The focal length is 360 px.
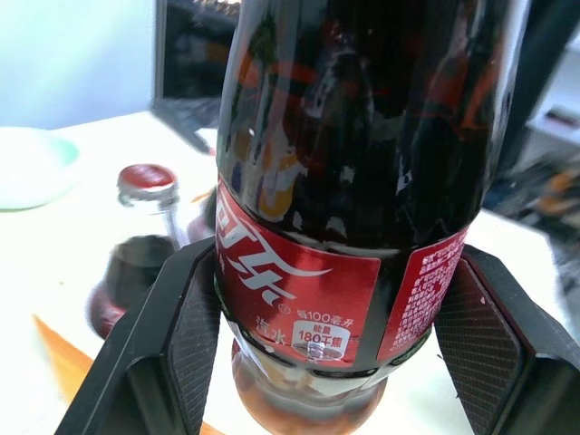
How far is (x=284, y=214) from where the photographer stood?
5.7 centimetres

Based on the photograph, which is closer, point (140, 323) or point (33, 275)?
point (140, 323)

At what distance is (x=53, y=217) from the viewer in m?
0.405

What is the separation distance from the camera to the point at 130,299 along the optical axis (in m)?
0.189

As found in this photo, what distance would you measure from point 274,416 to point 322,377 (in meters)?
0.026

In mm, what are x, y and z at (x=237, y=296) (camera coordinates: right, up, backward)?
(-10, -15, -71)

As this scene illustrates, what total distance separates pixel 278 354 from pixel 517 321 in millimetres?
44

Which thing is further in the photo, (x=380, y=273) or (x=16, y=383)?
(x=16, y=383)

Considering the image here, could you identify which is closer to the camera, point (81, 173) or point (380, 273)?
point (380, 273)

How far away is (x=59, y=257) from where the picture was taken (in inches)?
14.15

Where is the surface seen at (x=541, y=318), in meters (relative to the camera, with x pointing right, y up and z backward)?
(0.044, -0.017, -0.062)

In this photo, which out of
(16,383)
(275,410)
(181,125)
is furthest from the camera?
(181,125)

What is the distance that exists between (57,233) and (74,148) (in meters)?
0.119

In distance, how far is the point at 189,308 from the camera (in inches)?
2.71

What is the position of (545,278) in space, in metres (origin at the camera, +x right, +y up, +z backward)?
(0.400, -0.092, -0.553)

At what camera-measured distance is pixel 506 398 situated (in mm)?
61

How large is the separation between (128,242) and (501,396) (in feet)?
0.563

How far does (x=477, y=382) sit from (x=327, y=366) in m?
0.029

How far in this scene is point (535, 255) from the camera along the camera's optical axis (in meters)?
0.610

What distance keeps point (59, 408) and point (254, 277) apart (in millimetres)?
260

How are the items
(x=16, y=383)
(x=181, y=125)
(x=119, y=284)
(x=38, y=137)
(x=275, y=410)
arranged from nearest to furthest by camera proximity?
(x=275, y=410) < (x=119, y=284) < (x=16, y=383) < (x=38, y=137) < (x=181, y=125)

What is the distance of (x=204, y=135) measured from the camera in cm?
62.7

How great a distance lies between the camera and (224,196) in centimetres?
6.6
